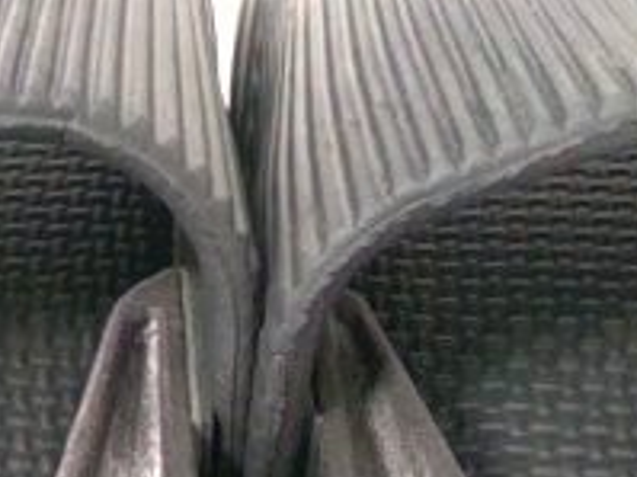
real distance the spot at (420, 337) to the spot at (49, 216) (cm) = 4.7
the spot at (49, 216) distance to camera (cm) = 12.4
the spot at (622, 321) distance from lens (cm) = 13.2
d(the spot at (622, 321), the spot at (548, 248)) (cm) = 1.2
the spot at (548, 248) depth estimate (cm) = 13.4
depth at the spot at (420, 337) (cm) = 12.7
